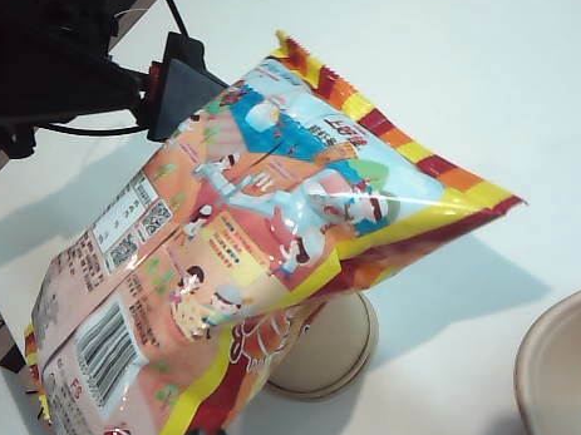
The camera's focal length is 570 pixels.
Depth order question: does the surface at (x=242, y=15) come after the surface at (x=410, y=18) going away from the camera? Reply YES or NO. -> YES
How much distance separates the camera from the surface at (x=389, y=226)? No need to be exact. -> 16 cm
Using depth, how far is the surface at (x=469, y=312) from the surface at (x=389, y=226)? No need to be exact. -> 15 cm
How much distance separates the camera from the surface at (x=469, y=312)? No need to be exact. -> 30 cm
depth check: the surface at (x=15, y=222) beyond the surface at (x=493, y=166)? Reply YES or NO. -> YES
